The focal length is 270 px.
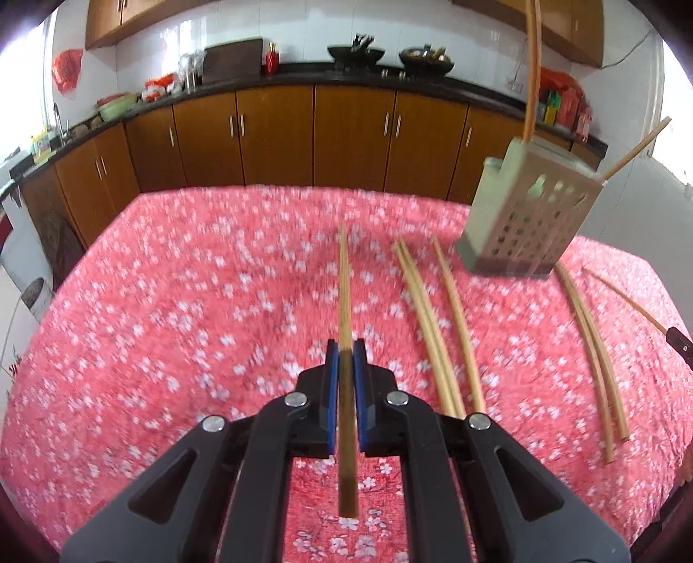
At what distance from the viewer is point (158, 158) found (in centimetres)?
109.1

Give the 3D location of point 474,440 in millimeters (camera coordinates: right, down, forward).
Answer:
(33, 40, 53)

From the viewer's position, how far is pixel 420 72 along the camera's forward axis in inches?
40.86

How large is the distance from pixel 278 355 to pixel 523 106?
220.1cm

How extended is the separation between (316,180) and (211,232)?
112.5 centimetres

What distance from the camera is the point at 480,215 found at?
0.223m

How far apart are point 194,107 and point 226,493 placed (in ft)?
4.748

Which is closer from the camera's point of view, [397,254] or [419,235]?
[397,254]

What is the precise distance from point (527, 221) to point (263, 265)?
245 millimetres

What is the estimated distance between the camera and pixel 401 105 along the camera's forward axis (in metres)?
1.001

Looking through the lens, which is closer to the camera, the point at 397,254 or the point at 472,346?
the point at 472,346

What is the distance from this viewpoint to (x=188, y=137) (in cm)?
103.8

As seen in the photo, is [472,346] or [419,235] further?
[419,235]

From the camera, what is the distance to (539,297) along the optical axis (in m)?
0.228

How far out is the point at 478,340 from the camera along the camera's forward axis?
0.621 ft

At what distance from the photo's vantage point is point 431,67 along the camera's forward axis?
988mm

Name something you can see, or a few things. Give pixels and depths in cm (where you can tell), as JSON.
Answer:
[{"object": "bamboo chopstick", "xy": [344, 282]}, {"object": "grey perforated utensil holder", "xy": [526, 212], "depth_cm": 18.9}, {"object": "pink flowered cloth", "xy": [173, 303], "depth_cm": 19.3}]

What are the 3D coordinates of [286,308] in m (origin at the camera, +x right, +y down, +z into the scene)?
(-0.045, 0.020, 0.201)
